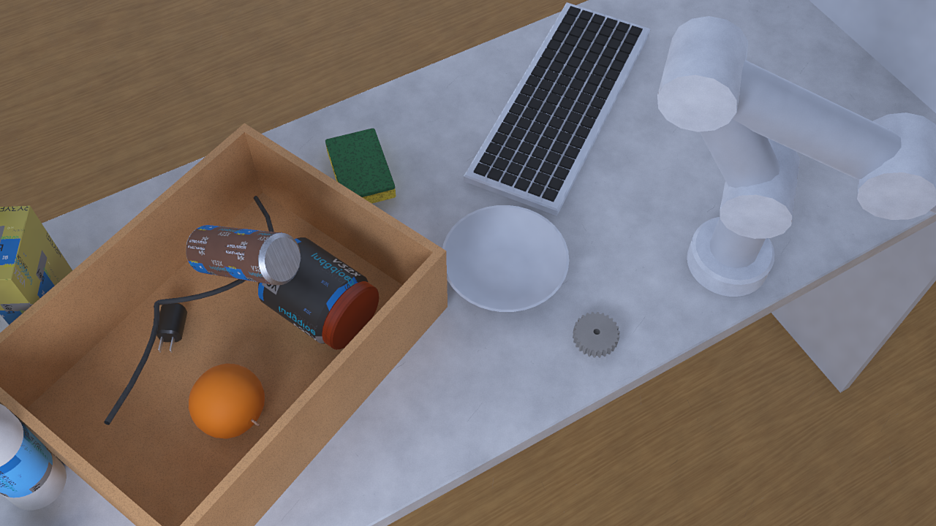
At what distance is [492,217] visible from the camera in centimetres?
114.3

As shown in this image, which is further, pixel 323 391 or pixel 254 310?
pixel 254 310

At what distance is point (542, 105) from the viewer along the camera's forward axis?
4.122 ft

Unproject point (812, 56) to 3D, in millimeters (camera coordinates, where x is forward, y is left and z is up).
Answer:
(1329, -492, 295)

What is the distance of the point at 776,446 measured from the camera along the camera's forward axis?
169.7 centimetres

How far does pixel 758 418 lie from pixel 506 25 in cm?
112.7

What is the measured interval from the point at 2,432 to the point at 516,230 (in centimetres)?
60.0

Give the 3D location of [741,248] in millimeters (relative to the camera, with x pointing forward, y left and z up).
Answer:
(1058, -311, 17)

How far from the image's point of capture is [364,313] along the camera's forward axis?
1.023 metres

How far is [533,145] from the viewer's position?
1.215 m

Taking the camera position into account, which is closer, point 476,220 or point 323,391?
point 323,391

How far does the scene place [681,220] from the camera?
1.171 metres

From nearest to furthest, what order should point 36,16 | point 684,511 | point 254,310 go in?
point 254,310, point 684,511, point 36,16

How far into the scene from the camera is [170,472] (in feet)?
3.237

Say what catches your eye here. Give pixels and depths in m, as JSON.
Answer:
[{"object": "gear", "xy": [596, 334], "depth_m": 1.067}, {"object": "bowl", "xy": [505, 258], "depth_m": 1.135}]

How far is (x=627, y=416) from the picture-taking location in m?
1.727

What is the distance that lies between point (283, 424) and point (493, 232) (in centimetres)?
38.1

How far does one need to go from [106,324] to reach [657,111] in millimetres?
756
